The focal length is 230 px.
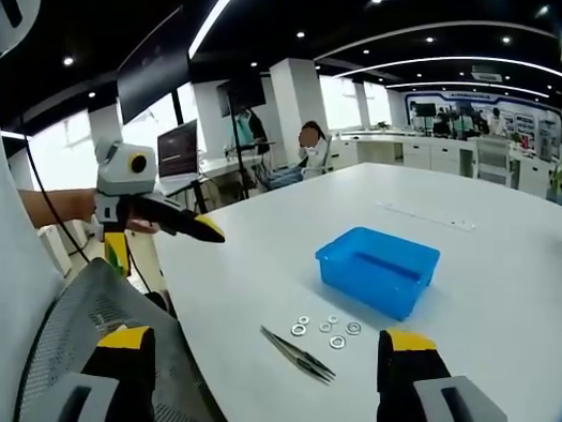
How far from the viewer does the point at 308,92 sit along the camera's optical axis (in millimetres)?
4050

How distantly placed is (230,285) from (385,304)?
25.5 centimetres

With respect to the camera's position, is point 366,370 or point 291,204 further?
point 291,204

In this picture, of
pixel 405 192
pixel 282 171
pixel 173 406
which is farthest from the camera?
pixel 282 171

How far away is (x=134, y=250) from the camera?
2.419 meters

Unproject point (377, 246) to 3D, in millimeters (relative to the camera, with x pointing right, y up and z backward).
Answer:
(169, -60, -367)

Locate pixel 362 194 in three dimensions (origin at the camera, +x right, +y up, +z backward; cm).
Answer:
(27.3, 5.9, -72.4)

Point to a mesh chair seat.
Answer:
[105, 321]

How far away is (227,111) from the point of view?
6.508ft

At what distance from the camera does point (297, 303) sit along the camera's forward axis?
1.012 ft

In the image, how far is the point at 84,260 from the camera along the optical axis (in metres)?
2.288

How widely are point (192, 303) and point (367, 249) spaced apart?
1.055 feet

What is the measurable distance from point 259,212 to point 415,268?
50.0cm

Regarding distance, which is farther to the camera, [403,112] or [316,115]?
[403,112]

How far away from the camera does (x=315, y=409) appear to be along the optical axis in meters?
0.152

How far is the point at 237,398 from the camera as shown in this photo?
0.171 metres

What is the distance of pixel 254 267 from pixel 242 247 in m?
0.092

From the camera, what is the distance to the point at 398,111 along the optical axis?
561.7cm
